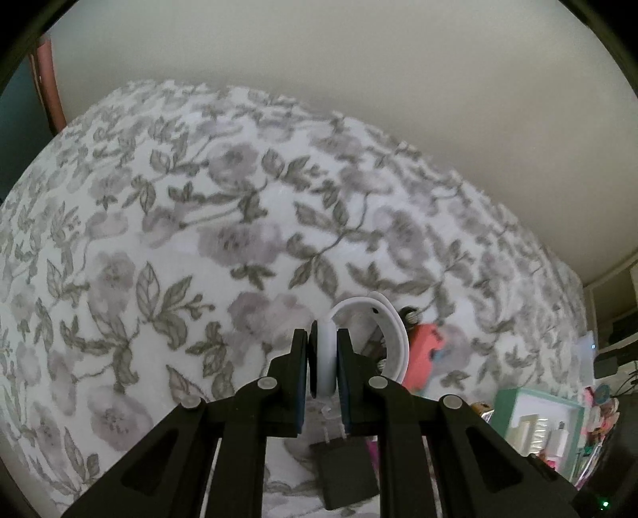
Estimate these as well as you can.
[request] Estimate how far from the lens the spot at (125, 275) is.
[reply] 17.3 cm.
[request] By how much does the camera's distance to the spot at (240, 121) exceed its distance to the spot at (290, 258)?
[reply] 7.6 cm.
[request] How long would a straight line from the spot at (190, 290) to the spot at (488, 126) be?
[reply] 47.1 cm.
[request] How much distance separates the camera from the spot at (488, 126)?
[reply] 27.4 cm.
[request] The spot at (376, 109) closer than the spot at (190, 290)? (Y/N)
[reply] N.
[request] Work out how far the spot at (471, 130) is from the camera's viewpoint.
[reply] 29.5 cm.
